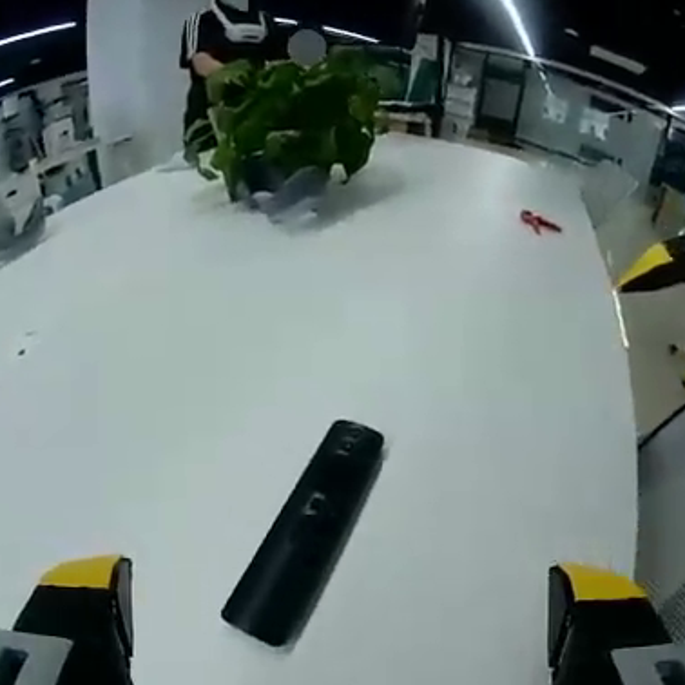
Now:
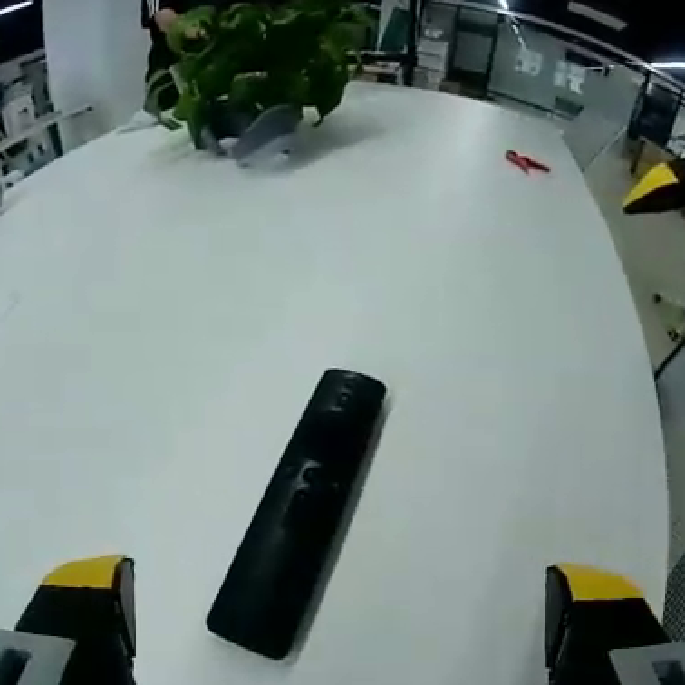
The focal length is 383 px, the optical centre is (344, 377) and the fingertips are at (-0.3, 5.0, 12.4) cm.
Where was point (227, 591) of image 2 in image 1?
[242, 588]
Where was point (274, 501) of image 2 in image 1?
[286, 521]
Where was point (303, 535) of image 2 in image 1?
[307, 549]
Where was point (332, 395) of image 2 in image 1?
[338, 443]
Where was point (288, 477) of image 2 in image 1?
[298, 504]
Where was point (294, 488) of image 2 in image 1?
[303, 513]
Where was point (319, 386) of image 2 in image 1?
[328, 435]
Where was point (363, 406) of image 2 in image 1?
[364, 452]
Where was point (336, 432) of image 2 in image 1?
[340, 471]
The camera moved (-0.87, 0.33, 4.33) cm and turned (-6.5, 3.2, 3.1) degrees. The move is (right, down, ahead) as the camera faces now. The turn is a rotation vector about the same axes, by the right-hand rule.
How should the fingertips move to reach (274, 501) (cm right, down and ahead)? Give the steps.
Same point in image 1: (286, 521)
Lens distortion: too large to triangulate
Depth ≈ 16.4 cm
Right of the camera ≈ -3.1 cm
Down from the camera ≈ 5.5 cm
From the fingertips = (right, down, depth) - fingertips = (-3.1, 5.5, 16.4) - (-0.3, 5.0, 12.4) = (-2.8, 0.5, 4.0) cm
Would closing now pinch that exact spot? no
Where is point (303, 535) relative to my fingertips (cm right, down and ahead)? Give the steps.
Same point in image 1: (307, 549)
Lens distortion: too large to triangulate
Depth ≈ 15.5 cm
Right of the camera ≈ -1.8 cm
Down from the camera ≈ 6.8 cm
From the fingertips = (right, down, depth) - fingertips = (-1.8, 6.8, 15.5) - (-0.3, 5.0, 12.4) = (-1.5, 1.8, 3.1) cm
Would closing now pinch that exact spot? no
